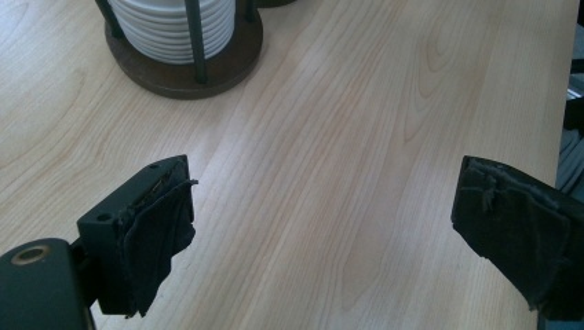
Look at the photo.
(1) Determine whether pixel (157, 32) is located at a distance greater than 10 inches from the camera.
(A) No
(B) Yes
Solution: A
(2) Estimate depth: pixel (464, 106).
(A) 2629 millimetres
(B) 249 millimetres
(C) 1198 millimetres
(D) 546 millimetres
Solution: B
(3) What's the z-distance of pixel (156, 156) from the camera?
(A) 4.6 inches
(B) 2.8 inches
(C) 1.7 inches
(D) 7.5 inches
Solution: D
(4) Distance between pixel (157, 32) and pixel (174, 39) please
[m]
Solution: 0.009 metres
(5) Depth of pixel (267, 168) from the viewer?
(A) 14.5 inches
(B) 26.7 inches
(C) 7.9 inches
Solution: C
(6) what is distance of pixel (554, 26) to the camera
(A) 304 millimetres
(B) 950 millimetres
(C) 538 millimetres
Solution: A
